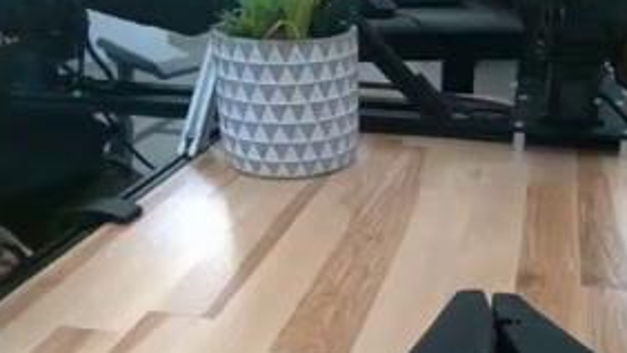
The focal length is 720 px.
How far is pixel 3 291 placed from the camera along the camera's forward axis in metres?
0.489

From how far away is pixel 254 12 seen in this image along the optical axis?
0.640 metres

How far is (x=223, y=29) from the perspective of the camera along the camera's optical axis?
660 millimetres

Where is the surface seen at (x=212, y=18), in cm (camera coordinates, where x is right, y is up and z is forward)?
(-10.4, 16.8, 79.8)

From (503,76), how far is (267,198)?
22.41 inches

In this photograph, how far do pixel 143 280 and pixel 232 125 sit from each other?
0.689ft

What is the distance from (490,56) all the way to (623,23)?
0.385 m

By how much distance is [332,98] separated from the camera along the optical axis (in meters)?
0.647

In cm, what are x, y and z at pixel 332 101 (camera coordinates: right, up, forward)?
(1.9, 6.7, 64.8)

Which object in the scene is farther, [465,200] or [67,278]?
[465,200]

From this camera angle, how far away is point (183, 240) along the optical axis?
55.1cm

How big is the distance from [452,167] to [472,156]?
0.136 ft

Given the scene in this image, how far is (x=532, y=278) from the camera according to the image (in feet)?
1.551

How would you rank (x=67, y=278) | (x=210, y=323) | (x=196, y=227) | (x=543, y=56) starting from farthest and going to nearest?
(x=543, y=56) > (x=196, y=227) > (x=67, y=278) > (x=210, y=323)

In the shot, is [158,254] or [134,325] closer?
[134,325]

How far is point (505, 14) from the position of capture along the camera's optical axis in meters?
1.046

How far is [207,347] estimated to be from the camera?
1.380 ft

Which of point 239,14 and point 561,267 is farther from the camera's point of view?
point 239,14

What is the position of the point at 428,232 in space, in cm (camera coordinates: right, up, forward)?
(8.9, -4.3, 54.6)

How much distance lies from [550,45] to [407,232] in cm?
27.2

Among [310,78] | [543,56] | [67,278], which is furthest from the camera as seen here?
[543,56]

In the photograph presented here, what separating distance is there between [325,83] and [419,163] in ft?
0.402

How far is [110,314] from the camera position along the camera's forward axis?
0.460 metres
